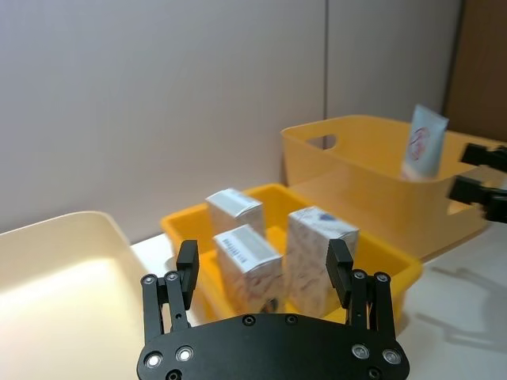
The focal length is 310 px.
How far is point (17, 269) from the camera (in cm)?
37.4
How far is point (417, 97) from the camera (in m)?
0.78
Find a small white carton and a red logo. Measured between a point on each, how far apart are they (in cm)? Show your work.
Small white carton: pixel (249, 261), depth ≈ 25.1 cm
Red logo: pixel (420, 138), depth ≈ 36.3 cm
Difference across the image ≈ 23.2 cm
Depth difference = 36.3 - 25.1 = 11.2 cm
Straight-line distance = √(difference across the image² + depth difference²) = √(23.2² + 11.2²) = 25.8 cm
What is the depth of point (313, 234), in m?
0.29
